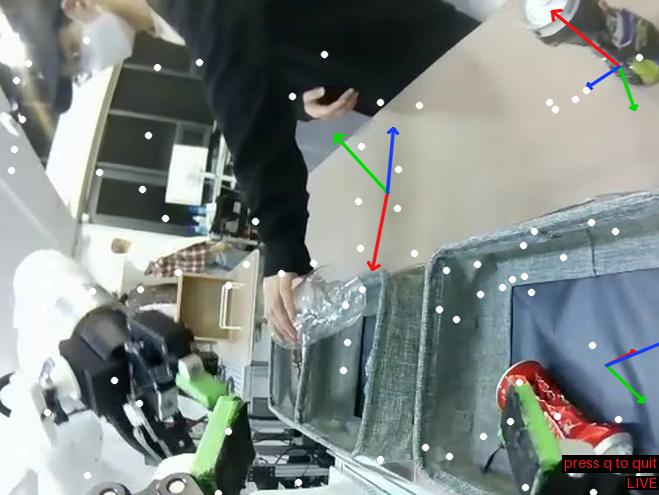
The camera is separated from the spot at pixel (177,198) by 5.2 m.
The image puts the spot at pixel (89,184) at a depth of 5.4 m.
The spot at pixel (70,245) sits 5.2 m from the camera.
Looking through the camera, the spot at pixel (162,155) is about 5.7 m away.
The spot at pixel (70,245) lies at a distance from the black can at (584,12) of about 6.0 m.
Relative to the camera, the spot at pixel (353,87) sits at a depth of 0.8 m.
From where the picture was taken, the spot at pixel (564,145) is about 0.4 m away.
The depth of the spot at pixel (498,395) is 0.4 m.
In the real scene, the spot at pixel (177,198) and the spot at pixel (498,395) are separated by 5.3 m, point to point.
